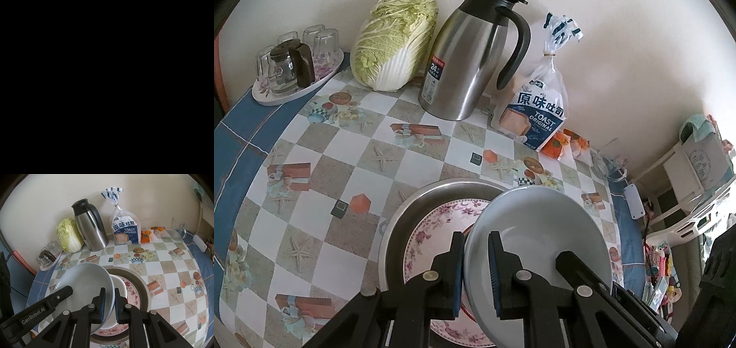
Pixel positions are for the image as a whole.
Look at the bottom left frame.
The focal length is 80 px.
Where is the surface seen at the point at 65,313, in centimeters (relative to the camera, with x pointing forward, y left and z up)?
(6.0, 4.0, -4.2)

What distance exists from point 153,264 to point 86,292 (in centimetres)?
27.1

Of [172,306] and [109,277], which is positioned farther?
[172,306]

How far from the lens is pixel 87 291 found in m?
0.143

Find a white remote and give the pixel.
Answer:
(200, 243)

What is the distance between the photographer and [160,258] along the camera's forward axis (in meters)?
0.295

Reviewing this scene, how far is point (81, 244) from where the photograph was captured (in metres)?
0.450

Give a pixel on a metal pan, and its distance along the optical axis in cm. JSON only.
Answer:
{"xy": [141, 285], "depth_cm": 20.6}

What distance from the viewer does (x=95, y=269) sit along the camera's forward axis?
0.429 ft

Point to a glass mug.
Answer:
[178, 230]

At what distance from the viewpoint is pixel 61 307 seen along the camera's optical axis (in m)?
0.118

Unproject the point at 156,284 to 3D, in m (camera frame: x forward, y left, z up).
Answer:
(0.243, -0.165, -0.056)

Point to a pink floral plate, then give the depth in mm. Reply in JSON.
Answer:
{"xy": [133, 292], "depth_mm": 207}

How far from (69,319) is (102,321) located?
30 millimetres

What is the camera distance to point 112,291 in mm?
98

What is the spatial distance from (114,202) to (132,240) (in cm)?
20.8

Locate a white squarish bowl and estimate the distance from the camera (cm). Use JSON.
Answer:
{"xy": [120, 285], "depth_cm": 14.4}

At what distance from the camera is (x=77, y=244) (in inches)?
16.59

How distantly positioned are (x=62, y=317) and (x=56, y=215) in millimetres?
615

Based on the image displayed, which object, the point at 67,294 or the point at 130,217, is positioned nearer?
the point at 67,294

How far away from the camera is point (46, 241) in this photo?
578 mm
